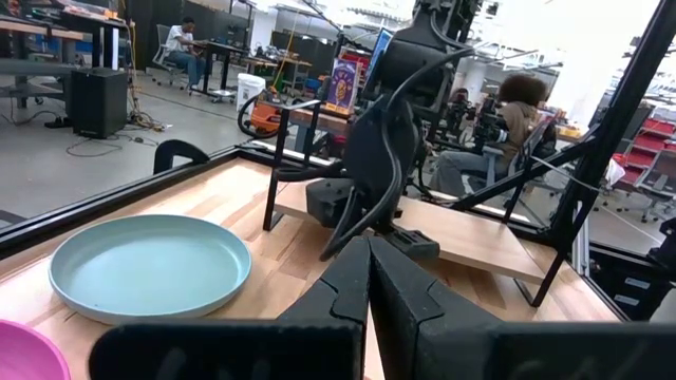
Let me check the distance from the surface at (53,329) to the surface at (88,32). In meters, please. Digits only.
4.227
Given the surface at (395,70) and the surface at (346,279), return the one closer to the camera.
surface at (346,279)
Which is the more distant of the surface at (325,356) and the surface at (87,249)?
surface at (87,249)
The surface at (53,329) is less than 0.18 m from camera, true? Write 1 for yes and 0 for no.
0
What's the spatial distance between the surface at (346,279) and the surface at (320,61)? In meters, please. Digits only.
4.637
